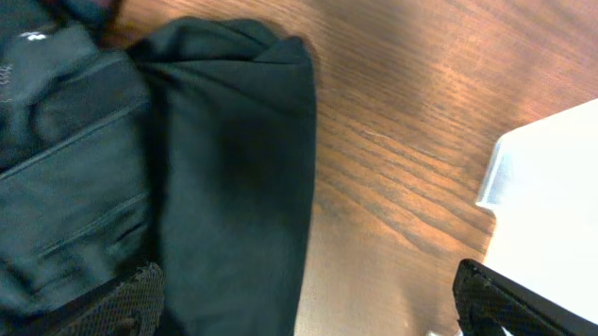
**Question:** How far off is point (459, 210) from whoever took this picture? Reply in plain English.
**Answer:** 236 mm or so.

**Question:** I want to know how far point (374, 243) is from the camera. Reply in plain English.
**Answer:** Its depth is about 229 mm.

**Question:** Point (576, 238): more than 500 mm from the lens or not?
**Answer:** No.

